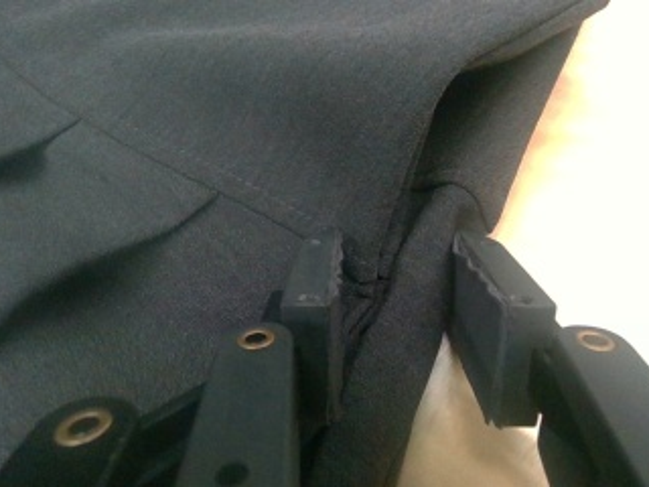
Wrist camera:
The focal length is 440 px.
Operator: How far is the skirt seen at (x=181, y=153) from me, looking through this camera?
Robot: 17.4 centimetres
Operator: How far is pixel (x=17, y=333) from me, looking through this camera?
Robot: 13.9 centimetres
Operator: How far is pixel (x=266, y=228) from me, looking through this camera?
Robot: 13.7 centimetres
Operator: How far is pixel (x=187, y=260) from me, looking through this camera?
Robot: 14.3 centimetres
Operator: How far is pixel (x=104, y=149) from me, looking through this camera?
Robot: 19.6 centimetres
Operator: How far is pixel (x=226, y=266) from me, looking through this camera?
Robot: 13.4 centimetres
Operator: Between pixel (x=503, y=293) and pixel (x=546, y=216), which is further from where the shot was taken?
Robot: pixel (x=546, y=216)
Operator: Compute the norm of the vector from pixel (x=266, y=228) to the skirt seen at (x=181, y=153).
Robot: 6.1 centimetres
